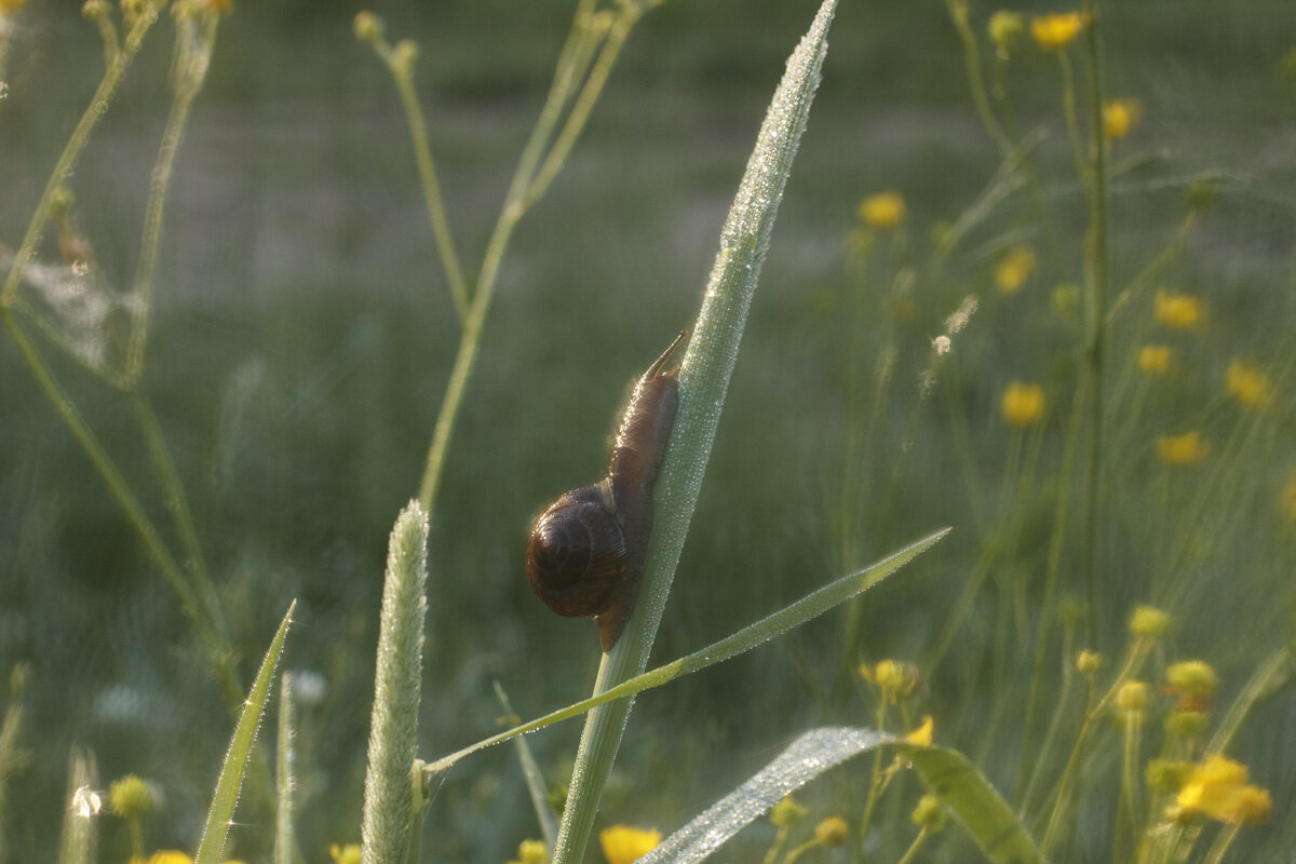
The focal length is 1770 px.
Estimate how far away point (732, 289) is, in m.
0.24
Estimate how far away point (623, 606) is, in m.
0.26
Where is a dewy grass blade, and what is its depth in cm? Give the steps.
Pixel: (718, 649)
Edges: (430, 773), (947, 528)
Size in the image = sqrt((947 - 430)^2 + (773 - 528)^2) = 572 px
True size: about 7.6 cm
Depth = focal length * true size / size in the image = 1770 * 7.6 / 572 = 23.5 cm
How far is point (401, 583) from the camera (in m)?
0.23
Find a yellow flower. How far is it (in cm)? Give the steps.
Pixel: (1223, 793)
Edges: (1180, 786), (1271, 804)
Size in the image = sqrt((1271 - 1180)^2 + (804 - 786)^2) = 93 px
True size: about 1.6 cm
Depth = focal length * true size / size in the image = 1770 * 1.6 / 93 = 30.5 cm
